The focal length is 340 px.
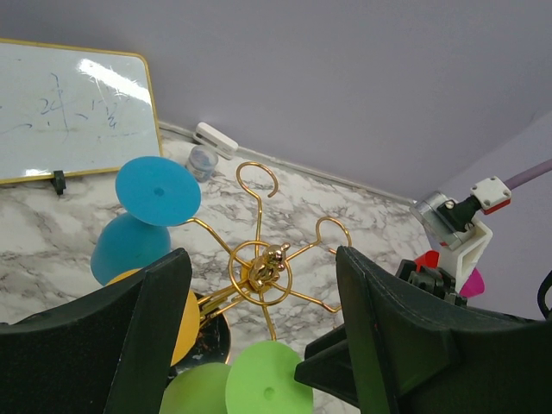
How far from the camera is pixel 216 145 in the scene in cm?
78.2

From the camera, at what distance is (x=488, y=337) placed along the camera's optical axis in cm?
4.4

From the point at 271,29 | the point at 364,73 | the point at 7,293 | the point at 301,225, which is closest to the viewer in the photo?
the point at 7,293

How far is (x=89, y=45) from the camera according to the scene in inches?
24.04

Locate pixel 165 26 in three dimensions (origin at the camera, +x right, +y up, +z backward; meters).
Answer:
(-0.203, 0.330, -0.596)

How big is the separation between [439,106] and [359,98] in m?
0.209

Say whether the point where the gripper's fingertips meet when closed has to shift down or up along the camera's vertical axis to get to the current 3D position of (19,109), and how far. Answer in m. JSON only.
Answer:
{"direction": "up", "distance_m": 0.175}

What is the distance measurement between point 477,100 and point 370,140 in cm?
26.2

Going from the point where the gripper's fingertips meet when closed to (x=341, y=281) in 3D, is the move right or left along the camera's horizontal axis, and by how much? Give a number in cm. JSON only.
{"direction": "right", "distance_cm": 3.3}

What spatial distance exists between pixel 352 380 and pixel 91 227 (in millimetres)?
492

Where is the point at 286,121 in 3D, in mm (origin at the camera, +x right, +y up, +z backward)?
(18, 214, -801)

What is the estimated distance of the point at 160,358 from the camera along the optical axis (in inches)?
4.28

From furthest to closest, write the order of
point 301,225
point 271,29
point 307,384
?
point 301,225
point 271,29
point 307,384

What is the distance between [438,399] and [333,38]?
692 millimetres

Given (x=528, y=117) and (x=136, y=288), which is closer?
(x=136, y=288)

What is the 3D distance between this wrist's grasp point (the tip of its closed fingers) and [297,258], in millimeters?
600

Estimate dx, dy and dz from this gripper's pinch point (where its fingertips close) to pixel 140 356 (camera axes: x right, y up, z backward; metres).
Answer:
(-0.031, -0.022, 0.056)

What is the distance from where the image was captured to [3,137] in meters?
0.498

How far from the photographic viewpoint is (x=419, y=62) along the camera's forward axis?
0.703 meters

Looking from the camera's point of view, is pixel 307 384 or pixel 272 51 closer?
pixel 307 384

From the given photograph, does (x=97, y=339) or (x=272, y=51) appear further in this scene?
(x=272, y=51)

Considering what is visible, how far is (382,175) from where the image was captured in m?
1.007

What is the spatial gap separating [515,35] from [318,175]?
519 mm

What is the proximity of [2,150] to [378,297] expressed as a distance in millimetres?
610

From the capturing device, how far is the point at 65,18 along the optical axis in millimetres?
569

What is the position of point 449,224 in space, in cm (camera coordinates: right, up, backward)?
(12.0, -0.9, -23.6)

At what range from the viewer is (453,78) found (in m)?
0.746
